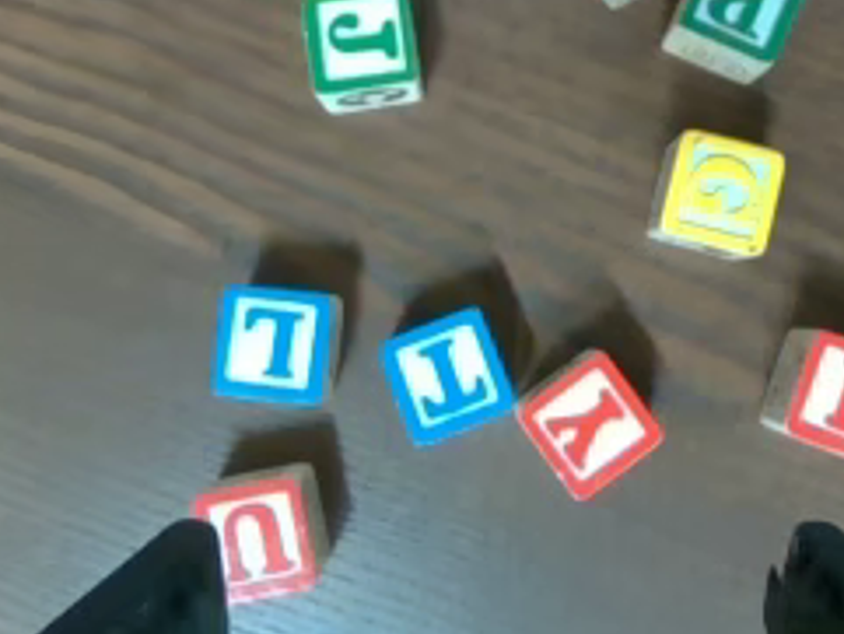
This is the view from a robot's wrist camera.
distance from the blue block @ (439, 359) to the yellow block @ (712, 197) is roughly 9 cm
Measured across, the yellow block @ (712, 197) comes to 3 cm.
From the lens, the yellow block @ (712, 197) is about 32 cm away.
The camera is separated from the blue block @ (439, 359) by 31 cm.
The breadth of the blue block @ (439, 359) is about 3 cm.
